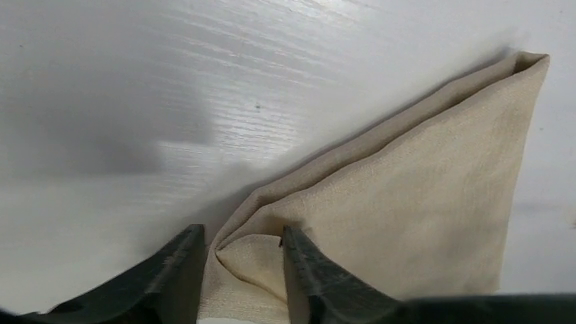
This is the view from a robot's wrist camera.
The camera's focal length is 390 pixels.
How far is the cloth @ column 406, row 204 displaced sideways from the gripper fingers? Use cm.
Right by 9.7cm.

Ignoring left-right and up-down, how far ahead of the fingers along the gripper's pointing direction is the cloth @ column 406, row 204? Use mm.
About 63mm.

